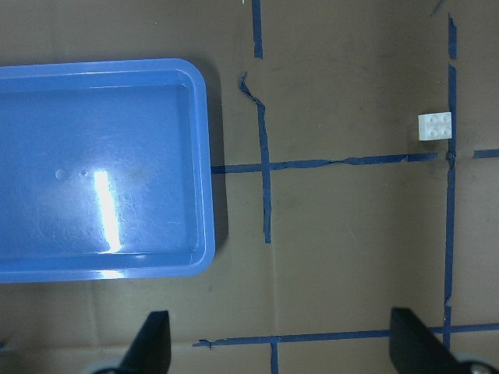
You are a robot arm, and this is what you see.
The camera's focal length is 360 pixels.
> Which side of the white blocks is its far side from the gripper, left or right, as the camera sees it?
Right
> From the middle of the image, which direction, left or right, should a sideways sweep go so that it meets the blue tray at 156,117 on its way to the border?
Left
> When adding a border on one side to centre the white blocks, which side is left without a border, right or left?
Left
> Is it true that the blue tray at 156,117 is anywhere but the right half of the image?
Yes
